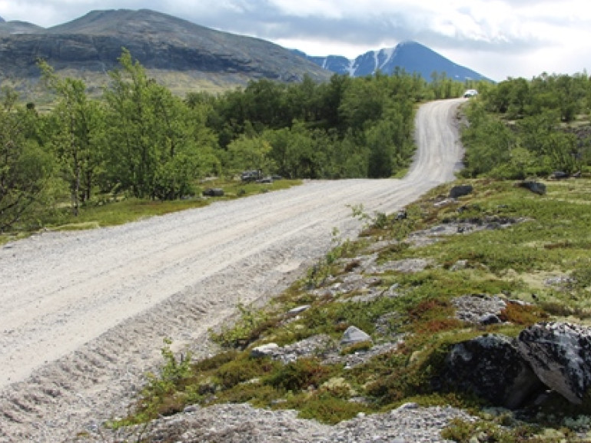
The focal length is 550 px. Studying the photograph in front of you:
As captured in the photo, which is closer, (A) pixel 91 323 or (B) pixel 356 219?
(A) pixel 91 323

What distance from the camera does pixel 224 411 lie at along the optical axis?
12.7 m

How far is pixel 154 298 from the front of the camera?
73.4ft

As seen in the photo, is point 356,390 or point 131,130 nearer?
point 356,390

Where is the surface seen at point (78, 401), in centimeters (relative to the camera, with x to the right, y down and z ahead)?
(-592, 491, 1493)

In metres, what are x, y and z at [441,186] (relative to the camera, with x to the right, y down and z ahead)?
(15.62, -3.78, 58.96)

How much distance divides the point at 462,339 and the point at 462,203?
2889 cm

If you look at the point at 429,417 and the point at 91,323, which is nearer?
the point at 429,417

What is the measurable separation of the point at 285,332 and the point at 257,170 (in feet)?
203

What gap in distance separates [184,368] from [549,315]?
34.4 ft

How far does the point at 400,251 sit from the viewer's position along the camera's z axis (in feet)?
86.9

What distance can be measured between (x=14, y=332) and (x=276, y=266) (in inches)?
530

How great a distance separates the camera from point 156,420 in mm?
13297

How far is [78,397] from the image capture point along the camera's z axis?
15144mm

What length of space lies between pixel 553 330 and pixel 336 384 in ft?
17.4

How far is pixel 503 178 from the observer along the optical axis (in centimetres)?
5158

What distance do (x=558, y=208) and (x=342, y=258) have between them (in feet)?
44.3

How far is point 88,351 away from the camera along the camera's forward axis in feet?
57.1

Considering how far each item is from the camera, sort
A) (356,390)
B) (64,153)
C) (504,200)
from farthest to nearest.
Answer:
(64,153)
(504,200)
(356,390)

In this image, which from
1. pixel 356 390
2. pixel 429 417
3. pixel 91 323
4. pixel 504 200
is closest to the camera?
pixel 429 417

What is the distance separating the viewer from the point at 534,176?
52.3 metres

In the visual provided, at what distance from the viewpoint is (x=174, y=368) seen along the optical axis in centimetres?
1530

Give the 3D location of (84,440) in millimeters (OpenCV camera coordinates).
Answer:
(-5023, 5224, 13089)
